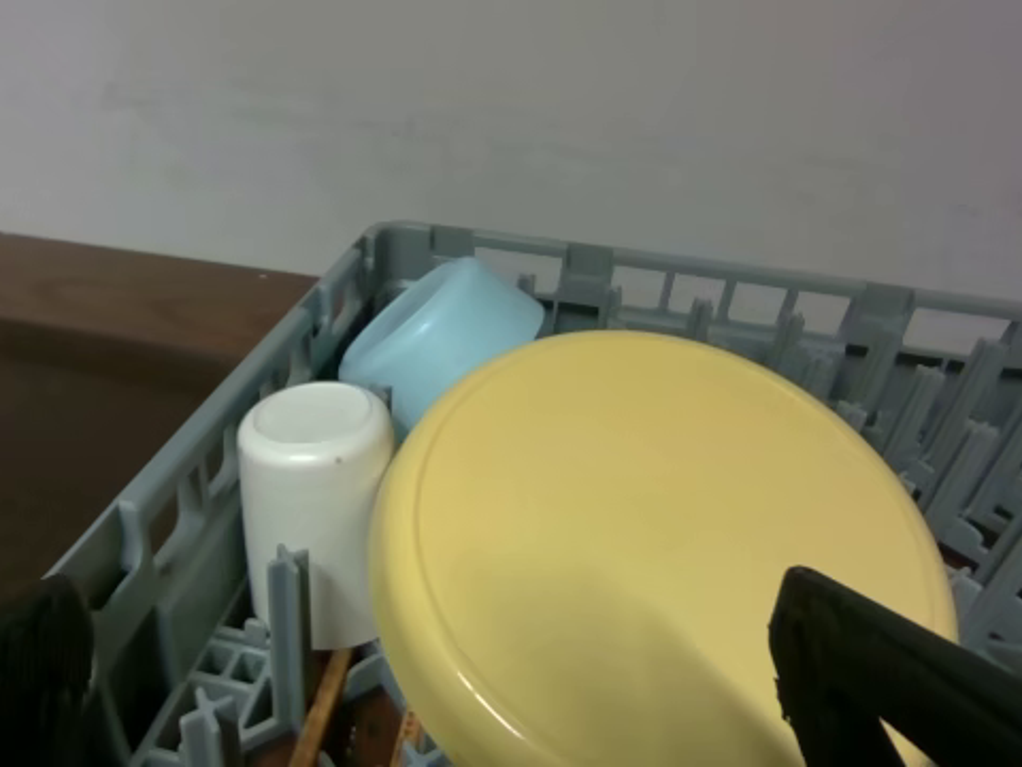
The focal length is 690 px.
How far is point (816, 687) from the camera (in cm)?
8.5
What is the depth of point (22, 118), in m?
0.636
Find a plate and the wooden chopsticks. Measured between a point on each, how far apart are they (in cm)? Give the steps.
Plate: pixel (658, 544), depth ≈ 21.0 cm
Wooden chopsticks: pixel (314, 714), depth ≈ 24.8 cm
Offset in the image plane ≈ 13.1 cm
Depth offset = 24.8 - 21.0 = 3.8 cm
Distance = √(offset in the image plane² + depth offset²) = √(13.1² + 3.8²) = 13.6 cm
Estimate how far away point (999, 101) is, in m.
0.478
